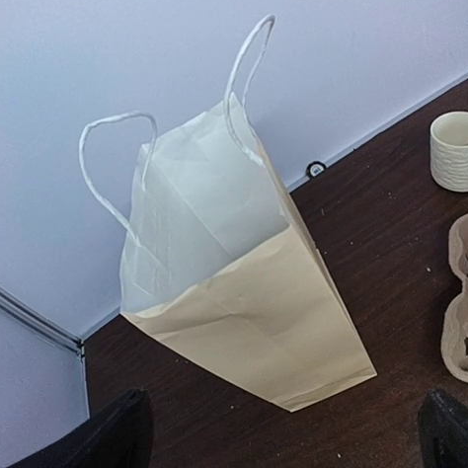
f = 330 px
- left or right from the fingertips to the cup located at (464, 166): right
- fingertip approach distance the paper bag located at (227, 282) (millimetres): 76
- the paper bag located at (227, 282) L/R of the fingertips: left
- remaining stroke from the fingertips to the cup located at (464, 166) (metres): 0.356
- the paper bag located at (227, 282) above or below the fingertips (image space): above
